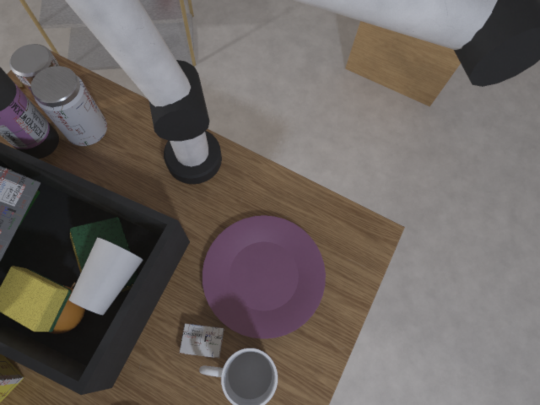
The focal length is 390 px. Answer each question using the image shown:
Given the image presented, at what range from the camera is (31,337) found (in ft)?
2.089

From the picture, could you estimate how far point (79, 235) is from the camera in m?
0.609

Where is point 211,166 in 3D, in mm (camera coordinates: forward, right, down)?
(726, -108, -66)

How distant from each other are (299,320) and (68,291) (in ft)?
1.167

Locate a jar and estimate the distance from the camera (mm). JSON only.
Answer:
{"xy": [69, 105], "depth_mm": 657}

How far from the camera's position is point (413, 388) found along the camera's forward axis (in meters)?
1.306

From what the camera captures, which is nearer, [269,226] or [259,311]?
[259,311]

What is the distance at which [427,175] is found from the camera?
159.8cm

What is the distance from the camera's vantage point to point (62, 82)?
0.652 meters

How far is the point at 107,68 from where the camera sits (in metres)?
1.720

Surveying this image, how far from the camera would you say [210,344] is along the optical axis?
62.4 cm

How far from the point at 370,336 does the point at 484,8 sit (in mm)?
1199

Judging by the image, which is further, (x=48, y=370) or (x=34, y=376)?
(x=34, y=376)

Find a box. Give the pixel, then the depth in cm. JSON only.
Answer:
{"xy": [202, 340], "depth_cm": 62.6}

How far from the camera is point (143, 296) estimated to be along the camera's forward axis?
23.05 inches

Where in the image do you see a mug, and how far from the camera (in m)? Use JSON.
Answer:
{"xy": [246, 377], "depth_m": 0.627}

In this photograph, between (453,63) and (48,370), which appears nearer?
(48,370)

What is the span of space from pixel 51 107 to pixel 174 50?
48.15 inches

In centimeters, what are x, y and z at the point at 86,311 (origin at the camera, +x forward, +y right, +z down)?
(65.4, -30.5, 18.2)

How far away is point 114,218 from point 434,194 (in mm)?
1299

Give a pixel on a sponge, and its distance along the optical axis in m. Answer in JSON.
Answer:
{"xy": [32, 299], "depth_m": 0.551}
